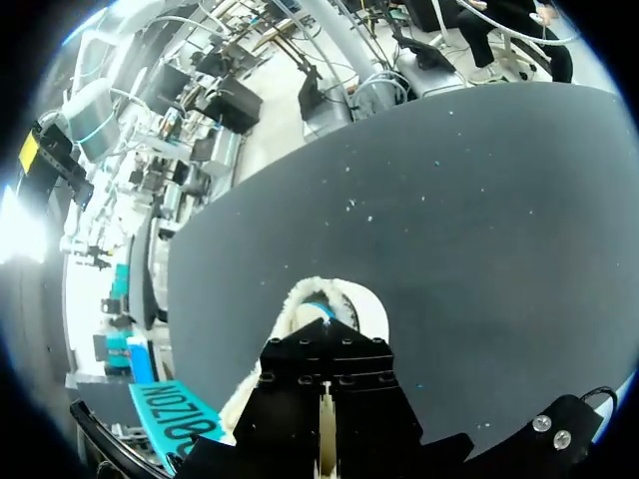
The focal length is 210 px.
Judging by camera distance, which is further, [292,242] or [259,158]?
[259,158]

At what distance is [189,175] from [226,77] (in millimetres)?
1064

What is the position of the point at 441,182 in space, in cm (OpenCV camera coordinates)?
(9.5, -5.2, 14.9)

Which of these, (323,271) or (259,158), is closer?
(323,271)

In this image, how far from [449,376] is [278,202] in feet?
0.83

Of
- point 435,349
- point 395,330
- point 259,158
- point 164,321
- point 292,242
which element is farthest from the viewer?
point 259,158

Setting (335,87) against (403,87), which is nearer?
(403,87)

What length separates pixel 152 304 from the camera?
791 millimetres

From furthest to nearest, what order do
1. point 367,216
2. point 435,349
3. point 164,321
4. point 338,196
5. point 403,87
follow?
point 164,321 → point 403,87 → point 338,196 → point 367,216 → point 435,349

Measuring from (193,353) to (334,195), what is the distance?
40.7 cm

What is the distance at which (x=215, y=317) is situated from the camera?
287 millimetres

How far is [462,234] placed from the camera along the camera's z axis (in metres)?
0.14

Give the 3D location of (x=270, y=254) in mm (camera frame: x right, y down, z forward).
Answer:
(-64, 11, 239)

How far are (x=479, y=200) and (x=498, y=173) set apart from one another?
33 millimetres

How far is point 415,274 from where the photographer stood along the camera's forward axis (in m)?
0.15

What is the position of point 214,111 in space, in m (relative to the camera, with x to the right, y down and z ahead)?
(-1.031, -1.240, 1.464)

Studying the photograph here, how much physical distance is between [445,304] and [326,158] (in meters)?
0.19

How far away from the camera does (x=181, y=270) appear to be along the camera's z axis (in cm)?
40.2

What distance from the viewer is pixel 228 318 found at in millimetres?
267

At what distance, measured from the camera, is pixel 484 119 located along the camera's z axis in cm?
12.9

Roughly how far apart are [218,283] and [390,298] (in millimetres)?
257

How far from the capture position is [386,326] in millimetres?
152

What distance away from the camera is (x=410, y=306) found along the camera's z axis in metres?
0.15
